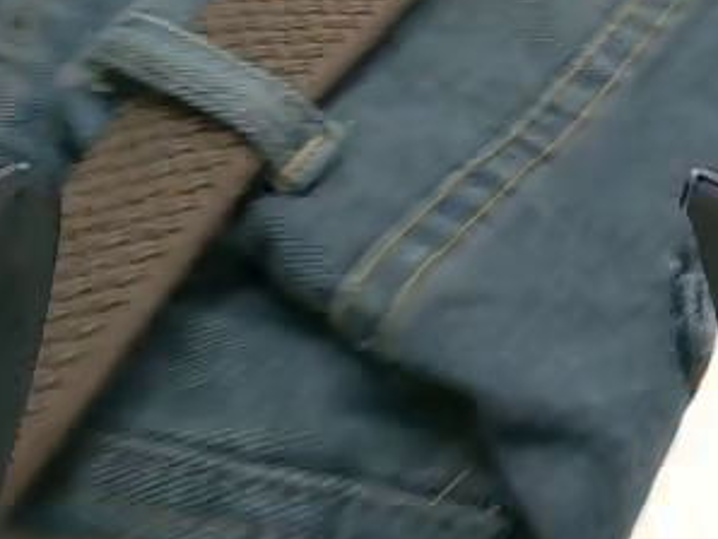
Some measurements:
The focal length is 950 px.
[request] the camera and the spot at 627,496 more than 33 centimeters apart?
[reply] no
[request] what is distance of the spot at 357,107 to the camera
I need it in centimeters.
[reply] I'd estimate 17.2 centimeters.
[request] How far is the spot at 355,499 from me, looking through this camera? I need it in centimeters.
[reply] Maybe 14.3 centimeters.
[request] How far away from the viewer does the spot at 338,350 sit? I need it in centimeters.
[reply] Close to 15.4 centimeters.
